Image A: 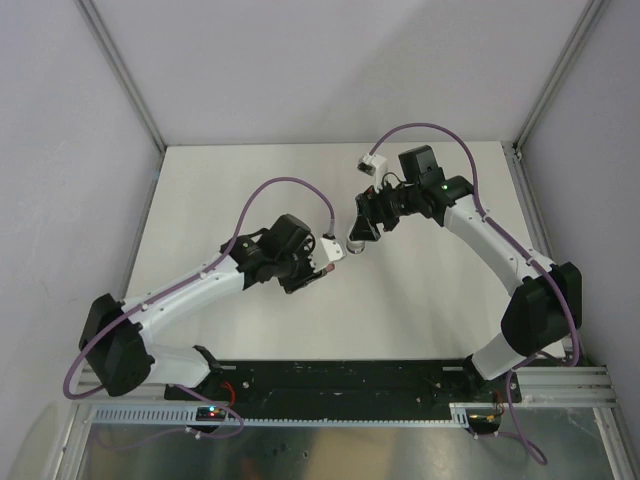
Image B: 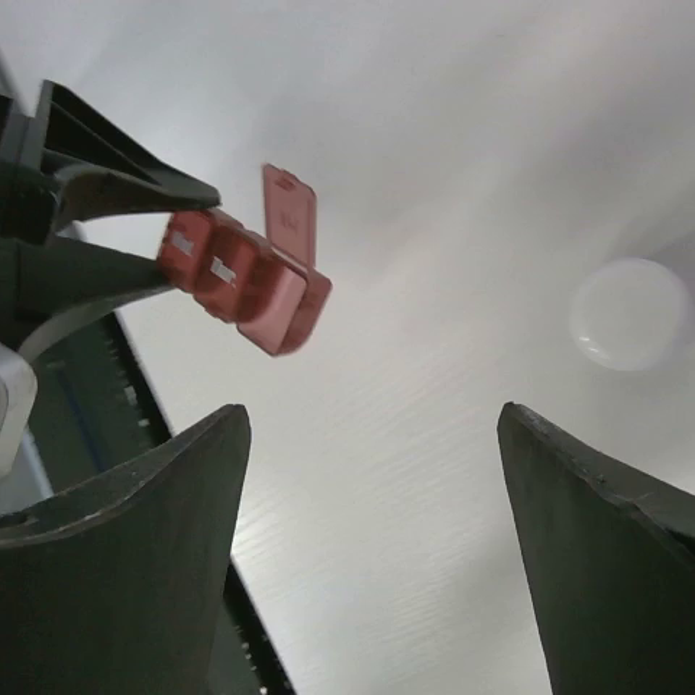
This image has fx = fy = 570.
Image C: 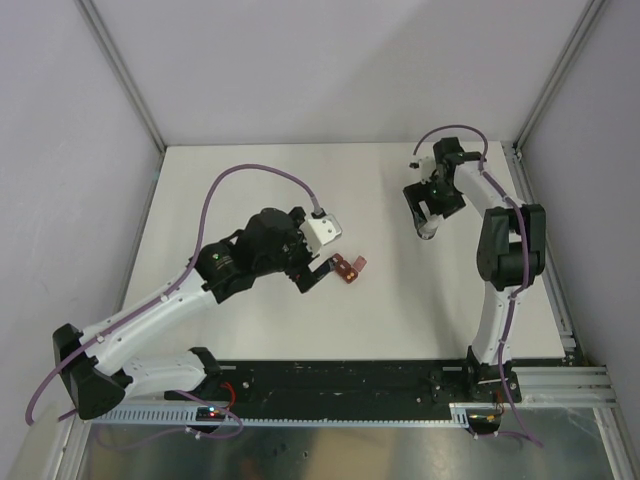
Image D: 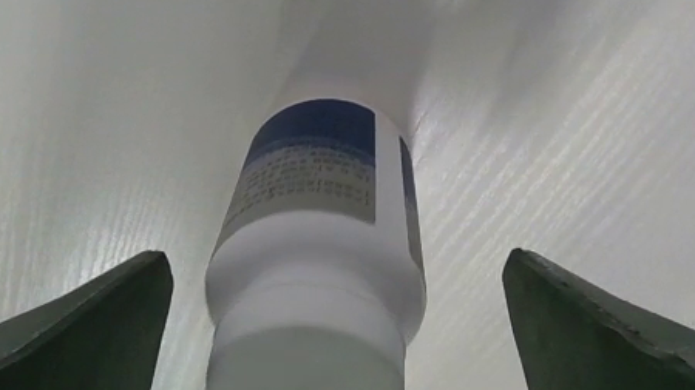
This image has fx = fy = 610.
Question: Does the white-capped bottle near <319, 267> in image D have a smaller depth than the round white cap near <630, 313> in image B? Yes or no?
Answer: Yes.

